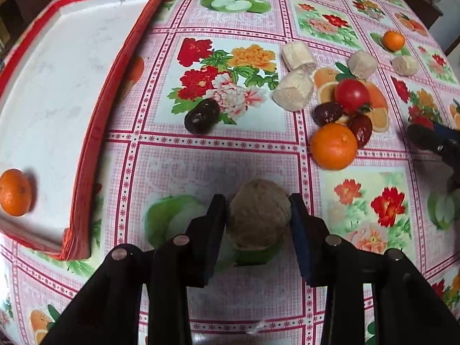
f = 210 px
> To slide the red tomato seen at [351, 94] to the horizontal centre of the photo, which way should it move, left or right?
left
> Counting objects from the left edge of the photo, would the red tomato seen at [351, 94] be counted before the beige round chunk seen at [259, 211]?
no
> If you slide a card upward over the picture from the bottom, which of the dark date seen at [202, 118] or the beige round chunk disappears sooner?
the beige round chunk
